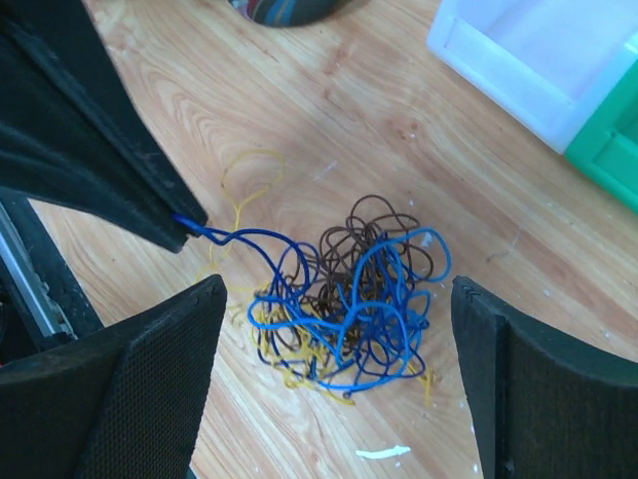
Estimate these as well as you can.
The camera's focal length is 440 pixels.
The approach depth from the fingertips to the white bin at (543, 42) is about 0.222 m.
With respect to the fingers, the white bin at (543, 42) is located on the right.
